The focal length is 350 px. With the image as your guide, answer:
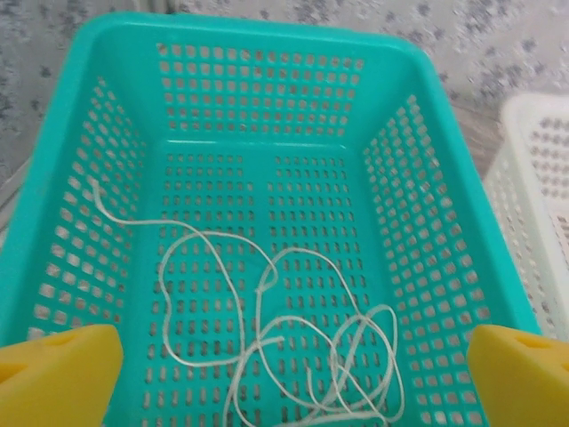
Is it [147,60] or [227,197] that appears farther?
[227,197]

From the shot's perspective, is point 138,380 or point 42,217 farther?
point 138,380

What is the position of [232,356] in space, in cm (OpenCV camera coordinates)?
(-4.0, 10.0, 24.4)

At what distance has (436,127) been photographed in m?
0.251

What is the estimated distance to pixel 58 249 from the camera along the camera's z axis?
7.37 inches

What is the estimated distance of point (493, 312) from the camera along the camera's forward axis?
7.56 inches

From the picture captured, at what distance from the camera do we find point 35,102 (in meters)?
0.338

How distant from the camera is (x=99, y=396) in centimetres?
8.5

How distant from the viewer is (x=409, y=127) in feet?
0.907

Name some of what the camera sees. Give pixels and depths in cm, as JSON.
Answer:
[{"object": "teal plastic basket", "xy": [258, 80], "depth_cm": 29.3}]

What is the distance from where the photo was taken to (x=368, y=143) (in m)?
0.329

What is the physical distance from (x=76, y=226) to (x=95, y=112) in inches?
3.12

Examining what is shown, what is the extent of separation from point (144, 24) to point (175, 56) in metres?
0.030

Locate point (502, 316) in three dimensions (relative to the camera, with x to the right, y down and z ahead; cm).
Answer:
(11.6, 5.5, 18.7)

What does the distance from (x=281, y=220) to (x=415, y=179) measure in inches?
4.49

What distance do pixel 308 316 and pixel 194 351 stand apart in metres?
0.086

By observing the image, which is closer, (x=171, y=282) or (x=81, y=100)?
(x=81, y=100)

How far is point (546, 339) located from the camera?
79 millimetres
